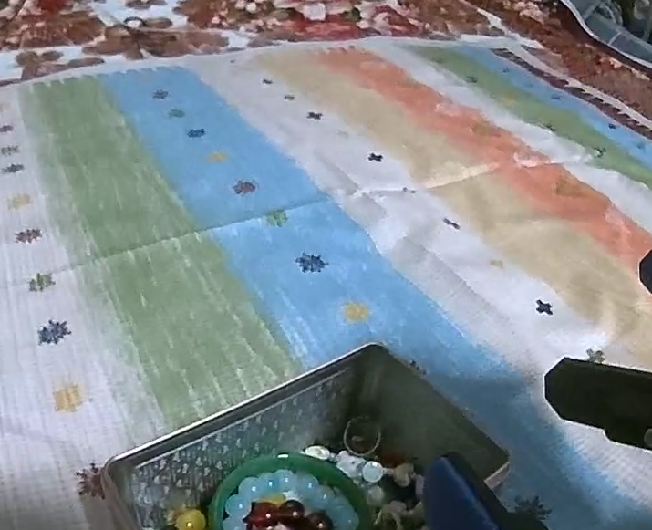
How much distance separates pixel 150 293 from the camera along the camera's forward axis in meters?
0.365

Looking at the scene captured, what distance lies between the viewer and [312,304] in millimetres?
378

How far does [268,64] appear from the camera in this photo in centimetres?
76.5

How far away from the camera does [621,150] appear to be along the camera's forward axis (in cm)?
70.4

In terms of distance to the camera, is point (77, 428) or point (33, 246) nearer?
point (77, 428)

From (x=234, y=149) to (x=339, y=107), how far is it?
0.177m

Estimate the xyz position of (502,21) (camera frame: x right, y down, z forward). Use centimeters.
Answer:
(42.7, -54.8, 115.6)

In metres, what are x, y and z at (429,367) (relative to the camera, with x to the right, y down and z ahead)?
(0.066, 0.062, 0.346)

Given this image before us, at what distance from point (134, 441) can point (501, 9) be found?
4.117 ft

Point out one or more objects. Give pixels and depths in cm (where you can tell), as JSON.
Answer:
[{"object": "green bangle", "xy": [292, 515]}, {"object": "silver metal tin", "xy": [176, 478], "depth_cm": 22.3}]

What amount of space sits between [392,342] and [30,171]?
1.210ft

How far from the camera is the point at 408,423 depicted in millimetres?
262

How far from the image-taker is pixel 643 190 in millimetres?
609

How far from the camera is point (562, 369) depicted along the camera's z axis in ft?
0.479

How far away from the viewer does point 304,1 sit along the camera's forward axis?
0.983 metres

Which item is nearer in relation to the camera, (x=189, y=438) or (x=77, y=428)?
(x=189, y=438)

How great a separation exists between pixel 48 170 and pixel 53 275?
16.3 centimetres
